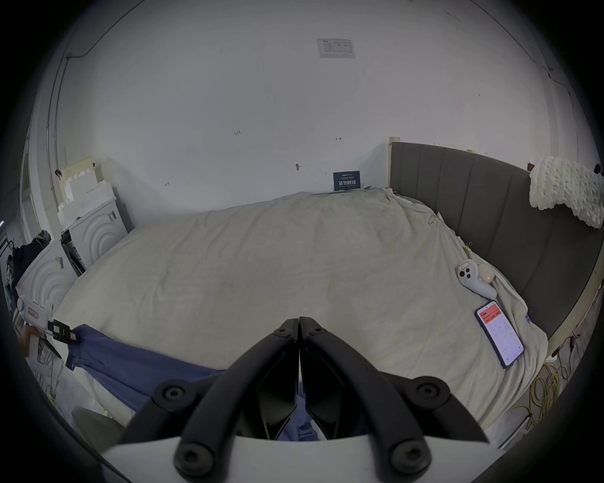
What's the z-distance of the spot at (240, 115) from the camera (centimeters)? Roughly 87.7cm
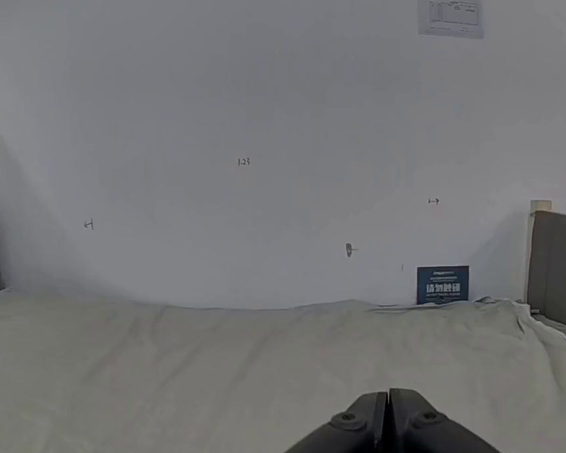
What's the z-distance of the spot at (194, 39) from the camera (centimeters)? Roughly 121.3cm
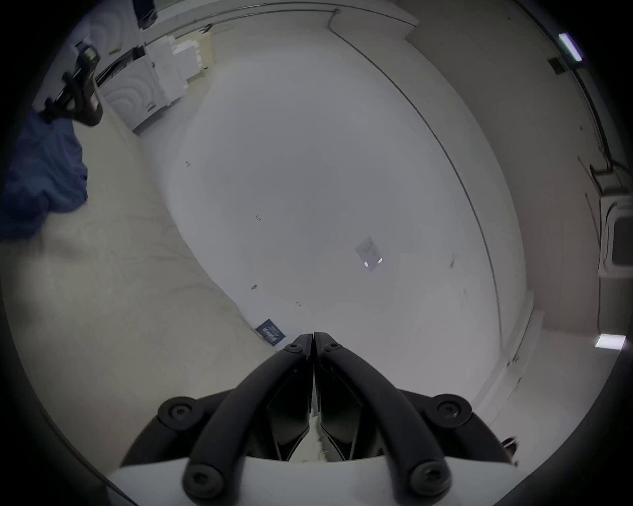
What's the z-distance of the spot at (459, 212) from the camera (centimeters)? Roughly 174.9cm
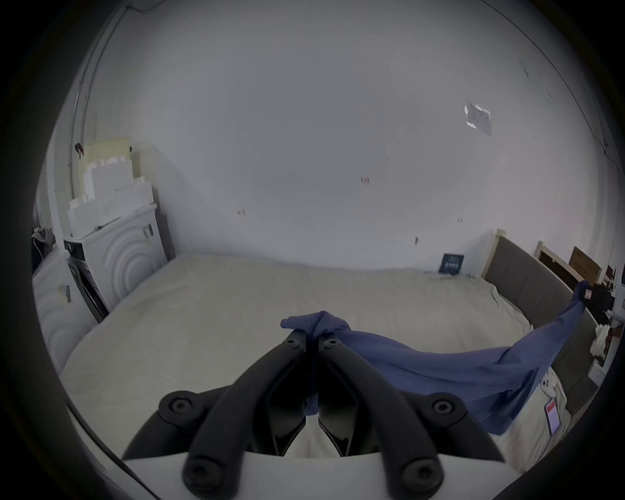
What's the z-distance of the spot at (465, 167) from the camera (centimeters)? Roughly 71.8cm
